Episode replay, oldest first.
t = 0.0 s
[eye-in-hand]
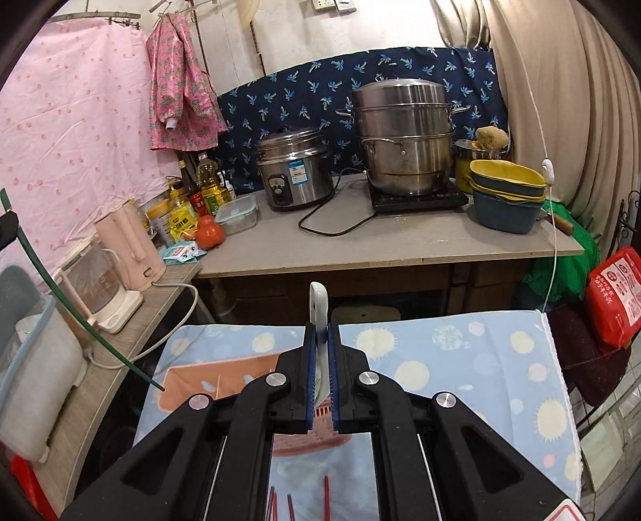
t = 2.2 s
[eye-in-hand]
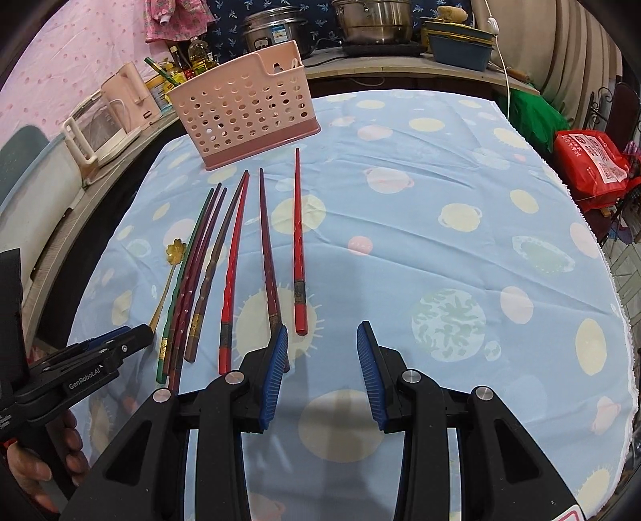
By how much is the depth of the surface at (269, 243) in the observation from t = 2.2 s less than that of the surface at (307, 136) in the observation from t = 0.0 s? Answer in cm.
48.7 centimetres.
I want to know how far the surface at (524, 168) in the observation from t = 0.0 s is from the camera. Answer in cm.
Approx. 47.9 centimetres.
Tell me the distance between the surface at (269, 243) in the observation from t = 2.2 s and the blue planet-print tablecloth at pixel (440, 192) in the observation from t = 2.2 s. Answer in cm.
Approx. 16.4 centimetres.
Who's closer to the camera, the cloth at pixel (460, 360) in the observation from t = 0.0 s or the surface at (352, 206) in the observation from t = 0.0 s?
The cloth at pixel (460, 360) in the observation from t = 0.0 s.
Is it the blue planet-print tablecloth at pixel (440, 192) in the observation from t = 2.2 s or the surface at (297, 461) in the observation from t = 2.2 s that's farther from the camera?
The blue planet-print tablecloth at pixel (440, 192) in the observation from t = 2.2 s.
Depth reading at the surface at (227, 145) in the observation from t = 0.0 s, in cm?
Approx. 98.4 centimetres.
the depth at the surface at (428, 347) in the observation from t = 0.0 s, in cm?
Approx. 34.6 centimetres.
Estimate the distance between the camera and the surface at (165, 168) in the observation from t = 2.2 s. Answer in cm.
Approx. 40.3 centimetres.
